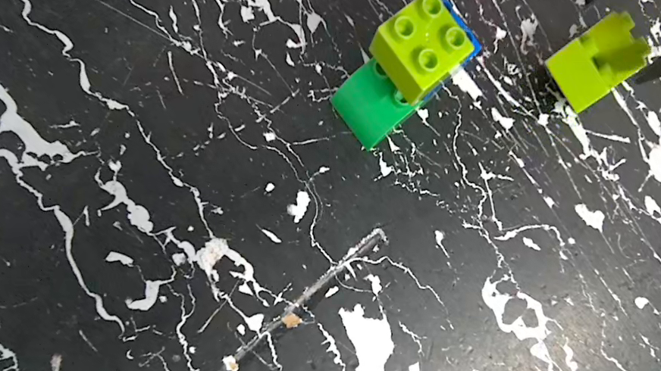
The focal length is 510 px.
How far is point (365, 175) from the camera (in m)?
0.263
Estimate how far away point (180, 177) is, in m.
0.243
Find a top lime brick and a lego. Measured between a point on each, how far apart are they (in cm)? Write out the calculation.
Top lime brick: at (420, 43), depth ~ 21.5 cm
Lego: at (602, 56), depth ~ 26.4 cm
Gap across the image ~ 9.9 cm
Depth gap = 26.4 - 21.5 = 4.9 cm
Straight-line distance = sqrt(gap across the image**2 + depth gap**2) = sqrt(9.9**2 + 4.9**2) = 11.0 cm
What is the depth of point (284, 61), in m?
0.261
